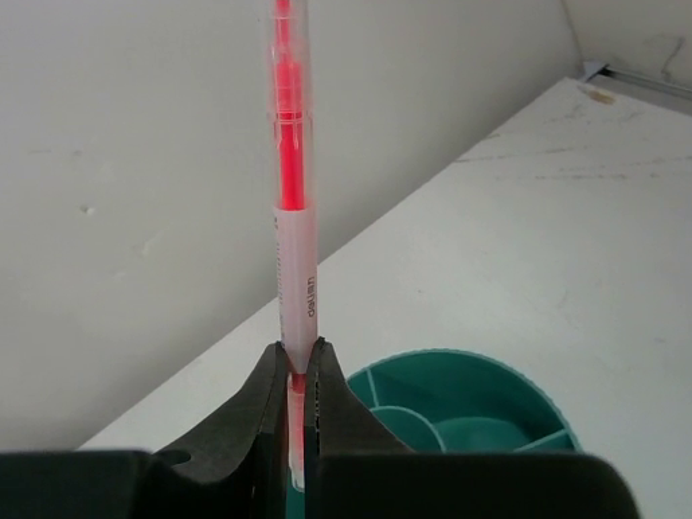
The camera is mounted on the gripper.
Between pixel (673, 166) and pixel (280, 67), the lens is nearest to pixel (280, 67).
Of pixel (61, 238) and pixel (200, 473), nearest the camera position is pixel (200, 473).
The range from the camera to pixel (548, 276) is 0.372m.
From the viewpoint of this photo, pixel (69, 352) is 0.519m away.
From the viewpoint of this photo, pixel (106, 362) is 0.538m away.
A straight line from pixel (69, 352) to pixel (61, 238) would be 0.129m long.
